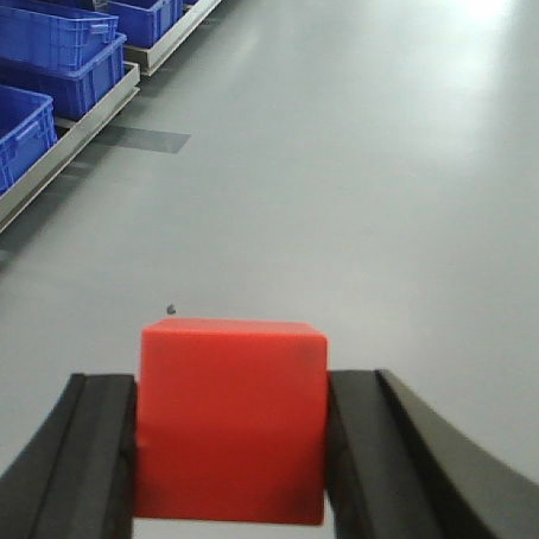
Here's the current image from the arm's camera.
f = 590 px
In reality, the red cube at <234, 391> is 3.5 centimeters wide.
